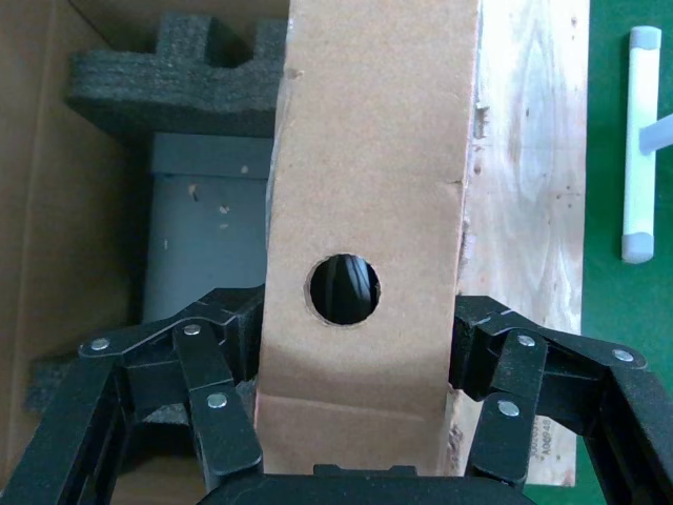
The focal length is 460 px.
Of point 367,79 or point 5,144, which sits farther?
point 5,144

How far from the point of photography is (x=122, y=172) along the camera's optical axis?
482mm

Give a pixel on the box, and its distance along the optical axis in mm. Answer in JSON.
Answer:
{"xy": [371, 168], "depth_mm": 121}

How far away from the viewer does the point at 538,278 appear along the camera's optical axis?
451 millimetres

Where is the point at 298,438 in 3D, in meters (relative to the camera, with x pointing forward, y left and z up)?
(0.121, 0.010, -0.049)

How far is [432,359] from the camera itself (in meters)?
0.119

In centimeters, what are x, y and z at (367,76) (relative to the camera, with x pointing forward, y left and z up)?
(12.3, -0.8, 4.7)

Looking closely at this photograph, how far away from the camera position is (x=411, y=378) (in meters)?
0.119

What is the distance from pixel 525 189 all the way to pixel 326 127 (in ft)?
1.245

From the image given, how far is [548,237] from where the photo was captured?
0.452m

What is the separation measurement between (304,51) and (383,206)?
0.047 meters

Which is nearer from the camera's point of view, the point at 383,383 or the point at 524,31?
the point at 383,383

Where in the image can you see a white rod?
(633,147)

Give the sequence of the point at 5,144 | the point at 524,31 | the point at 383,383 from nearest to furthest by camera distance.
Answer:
the point at 383,383 → the point at 5,144 → the point at 524,31

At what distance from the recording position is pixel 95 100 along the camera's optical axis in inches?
14.97

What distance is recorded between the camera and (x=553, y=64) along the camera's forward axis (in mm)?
452

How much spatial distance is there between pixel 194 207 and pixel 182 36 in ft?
0.527

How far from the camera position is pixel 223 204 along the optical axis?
1.523ft

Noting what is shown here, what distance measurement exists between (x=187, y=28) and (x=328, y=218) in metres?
0.339
